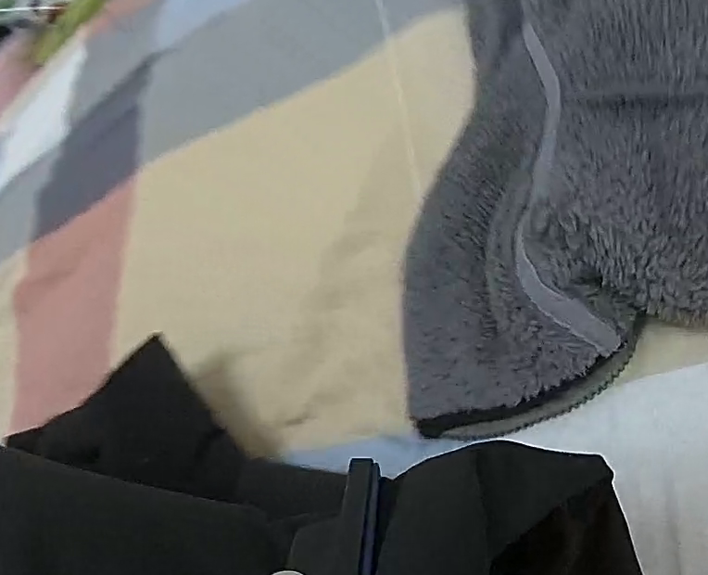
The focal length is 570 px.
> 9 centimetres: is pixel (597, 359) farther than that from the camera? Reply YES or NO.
YES
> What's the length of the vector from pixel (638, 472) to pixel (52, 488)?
20.7 centimetres
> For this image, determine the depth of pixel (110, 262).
43.2 centimetres
